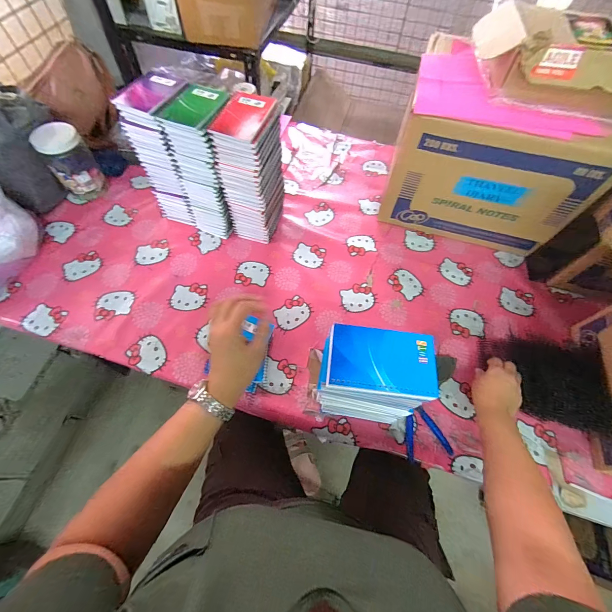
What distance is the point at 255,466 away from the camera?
0.63 meters

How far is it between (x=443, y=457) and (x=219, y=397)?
42.8 cm

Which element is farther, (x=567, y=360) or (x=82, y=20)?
(x=82, y=20)

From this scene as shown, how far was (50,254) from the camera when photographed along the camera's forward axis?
713 mm

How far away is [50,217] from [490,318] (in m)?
1.12

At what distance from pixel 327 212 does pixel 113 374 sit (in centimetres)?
114.1

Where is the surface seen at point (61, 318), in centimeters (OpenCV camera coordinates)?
(-52.8, 2.6, 63.9)

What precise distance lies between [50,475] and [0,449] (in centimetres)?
26.0

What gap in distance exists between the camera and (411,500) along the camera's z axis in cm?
54.9

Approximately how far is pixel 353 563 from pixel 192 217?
0.74 m

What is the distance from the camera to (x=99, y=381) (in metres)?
1.21

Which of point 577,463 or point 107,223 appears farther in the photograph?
point 107,223

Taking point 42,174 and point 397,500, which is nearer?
point 397,500

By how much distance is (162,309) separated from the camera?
0.67m

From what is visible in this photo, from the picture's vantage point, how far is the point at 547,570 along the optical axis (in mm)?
301

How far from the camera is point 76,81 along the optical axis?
2.584ft

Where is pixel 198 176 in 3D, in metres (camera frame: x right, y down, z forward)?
(-0.228, -0.275, 0.629)

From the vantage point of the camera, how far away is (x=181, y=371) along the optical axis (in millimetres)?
600

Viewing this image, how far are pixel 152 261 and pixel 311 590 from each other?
70.8cm

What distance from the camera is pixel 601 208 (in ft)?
2.00

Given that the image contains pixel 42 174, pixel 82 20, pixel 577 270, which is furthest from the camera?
pixel 82 20

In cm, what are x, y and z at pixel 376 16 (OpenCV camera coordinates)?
(32.8, -134.7, 138.5)

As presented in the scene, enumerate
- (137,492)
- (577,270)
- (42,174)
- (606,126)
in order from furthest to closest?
1. (42,174)
2. (577,270)
3. (606,126)
4. (137,492)
